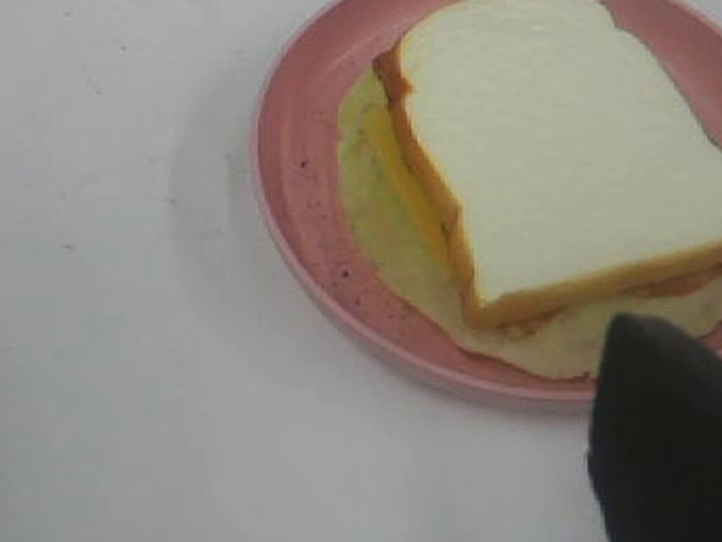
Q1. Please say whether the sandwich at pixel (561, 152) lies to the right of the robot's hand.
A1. yep

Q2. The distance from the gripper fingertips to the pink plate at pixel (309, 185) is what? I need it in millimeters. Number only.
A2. 306

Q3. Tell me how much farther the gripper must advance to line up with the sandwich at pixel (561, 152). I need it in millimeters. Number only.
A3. 242

